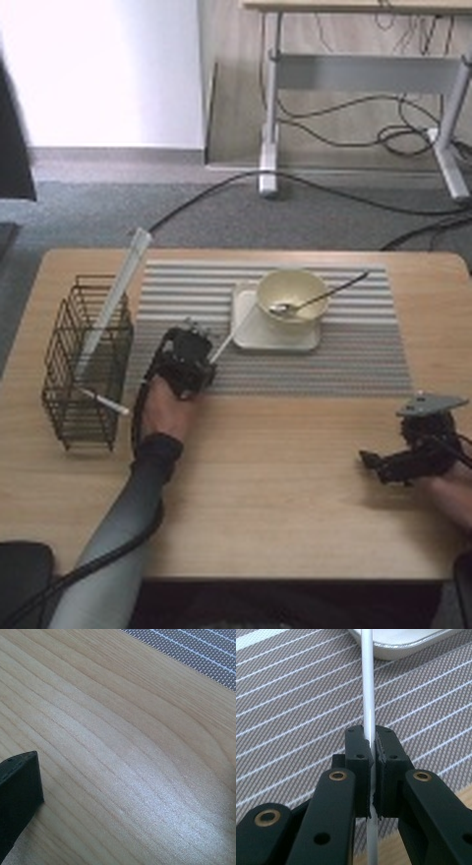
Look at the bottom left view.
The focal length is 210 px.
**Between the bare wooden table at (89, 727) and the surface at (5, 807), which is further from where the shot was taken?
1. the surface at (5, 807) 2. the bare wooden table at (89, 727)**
2. the bare wooden table at (89, 727)

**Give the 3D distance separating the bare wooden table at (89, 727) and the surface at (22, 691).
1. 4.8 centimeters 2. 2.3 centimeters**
1. 4.8 centimeters

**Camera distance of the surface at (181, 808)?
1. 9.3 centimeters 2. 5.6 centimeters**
1. 9.3 centimeters

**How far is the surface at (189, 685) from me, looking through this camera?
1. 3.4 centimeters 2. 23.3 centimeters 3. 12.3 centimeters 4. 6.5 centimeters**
3. 12.3 centimeters

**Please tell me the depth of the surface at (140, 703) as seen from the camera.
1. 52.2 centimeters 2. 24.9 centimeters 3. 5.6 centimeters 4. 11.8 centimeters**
4. 11.8 centimeters

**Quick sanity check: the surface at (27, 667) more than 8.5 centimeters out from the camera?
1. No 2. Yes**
2. Yes

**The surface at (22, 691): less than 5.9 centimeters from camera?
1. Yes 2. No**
2. No

